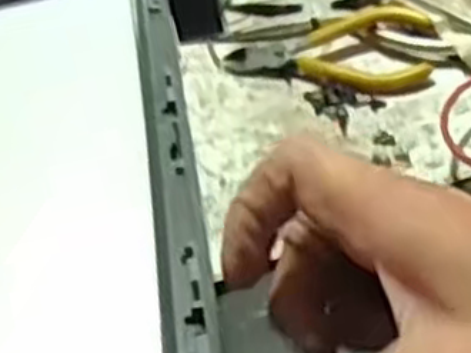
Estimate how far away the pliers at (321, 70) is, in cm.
52.2
